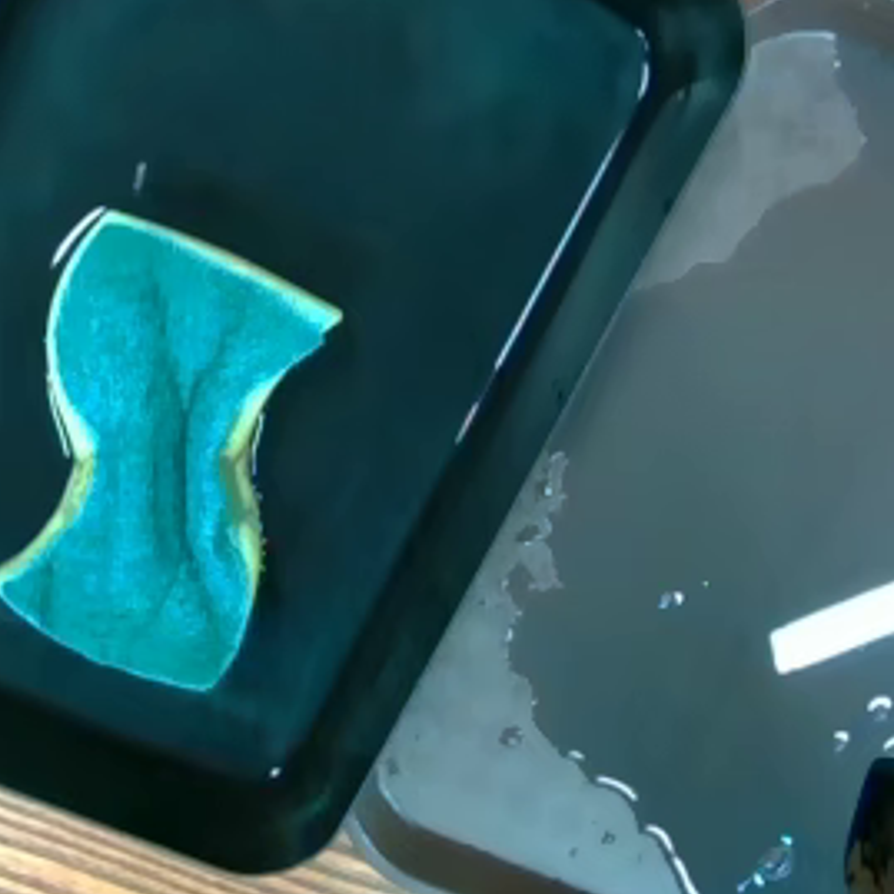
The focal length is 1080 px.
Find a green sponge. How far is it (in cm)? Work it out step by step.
Location: (184, 330)
Edges: (89, 657), (212, 246)
Apparent span = √((212 - 89)² + (657 - 246)²) = 429 px
Real span ≈ 11.5 cm
Depth = focal length · real span / apparent span = 1080 · 11.5 / 429 = 29.0 cm
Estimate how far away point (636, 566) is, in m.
0.336
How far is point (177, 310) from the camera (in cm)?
27.0
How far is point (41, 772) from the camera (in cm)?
29.9
